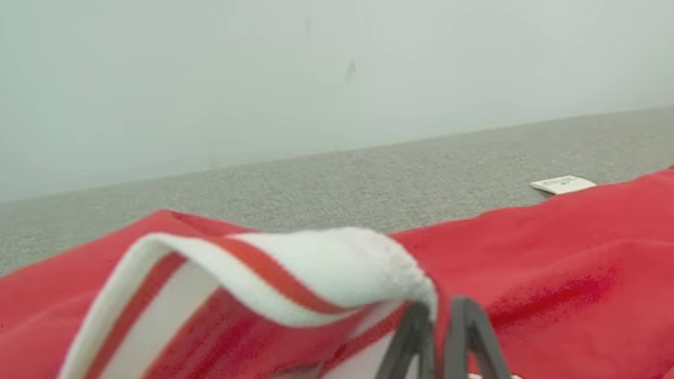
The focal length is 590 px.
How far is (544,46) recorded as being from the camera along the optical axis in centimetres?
58.4

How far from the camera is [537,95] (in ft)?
1.987

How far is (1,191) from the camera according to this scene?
20.18 inches

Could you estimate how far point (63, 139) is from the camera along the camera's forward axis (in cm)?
51.0

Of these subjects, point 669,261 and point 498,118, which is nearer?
point 669,261

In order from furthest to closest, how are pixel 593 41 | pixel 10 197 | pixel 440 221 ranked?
pixel 593 41
pixel 10 197
pixel 440 221

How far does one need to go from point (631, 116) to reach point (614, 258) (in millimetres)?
240

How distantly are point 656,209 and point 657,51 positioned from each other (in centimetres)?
43.6

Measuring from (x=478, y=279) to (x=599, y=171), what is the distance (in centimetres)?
15.2

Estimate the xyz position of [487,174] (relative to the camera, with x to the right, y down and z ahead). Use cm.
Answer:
(9.0, -1.0, 34.9)

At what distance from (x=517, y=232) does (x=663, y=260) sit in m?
0.066

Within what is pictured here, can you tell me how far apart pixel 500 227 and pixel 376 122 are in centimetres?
31.7

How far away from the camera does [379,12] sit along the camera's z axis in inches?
20.99

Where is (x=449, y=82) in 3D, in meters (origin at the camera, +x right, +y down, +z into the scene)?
(0.109, -0.101, 0.576)

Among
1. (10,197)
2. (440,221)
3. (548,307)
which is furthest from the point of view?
(10,197)

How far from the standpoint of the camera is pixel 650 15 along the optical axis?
59.9 cm

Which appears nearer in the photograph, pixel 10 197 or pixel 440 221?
pixel 440 221

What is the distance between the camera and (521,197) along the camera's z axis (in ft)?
1.047

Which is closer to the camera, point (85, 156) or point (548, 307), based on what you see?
point (548, 307)

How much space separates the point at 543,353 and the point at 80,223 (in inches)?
8.88

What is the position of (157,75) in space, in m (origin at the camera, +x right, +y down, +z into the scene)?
(-0.137, -0.086, 0.509)

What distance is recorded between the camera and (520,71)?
59.0 centimetres

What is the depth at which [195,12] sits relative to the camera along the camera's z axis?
1.632 ft
